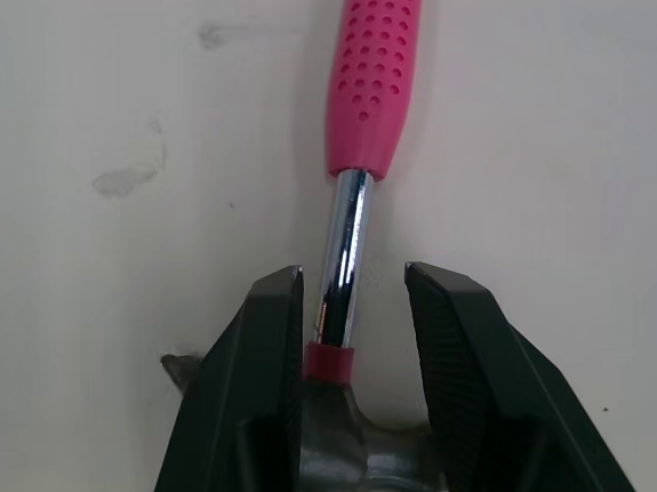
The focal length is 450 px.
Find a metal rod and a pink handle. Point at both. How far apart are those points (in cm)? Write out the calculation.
Metal rod: at (339, 281), depth ~ 10.1 cm
Pink handle: at (370, 87), depth ~ 11.4 cm
Difference in the image plane ~ 4.9 cm
Depth difference = 11.4 - 10.1 = 1.3 cm
Total distance = sqrt(difference in the image plane**2 + depth difference**2) = sqrt(4.9**2 + 1.3**2) = 5.1 cm
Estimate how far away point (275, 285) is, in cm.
8.2
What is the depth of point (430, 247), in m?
0.115
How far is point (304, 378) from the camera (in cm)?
9.4
